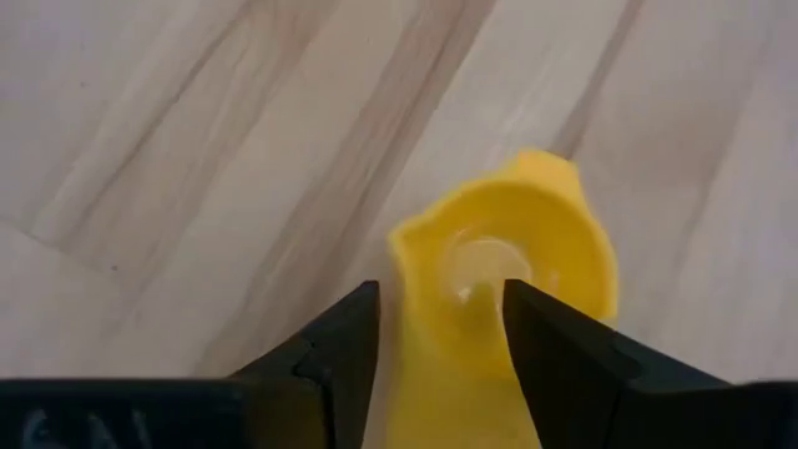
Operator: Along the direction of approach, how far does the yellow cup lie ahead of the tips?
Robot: 1.3 cm
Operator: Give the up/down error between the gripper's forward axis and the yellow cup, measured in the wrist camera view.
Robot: 1.4 cm up
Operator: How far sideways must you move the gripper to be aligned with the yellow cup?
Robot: 2.1 cm to the right
